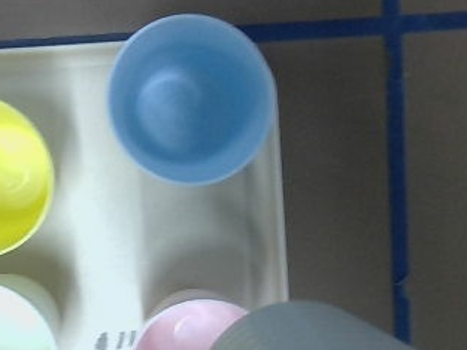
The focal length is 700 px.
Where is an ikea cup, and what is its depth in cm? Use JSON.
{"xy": [191, 91], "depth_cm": 36.5}
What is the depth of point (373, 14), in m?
0.383
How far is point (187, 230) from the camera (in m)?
0.399
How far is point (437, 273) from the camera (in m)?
0.411
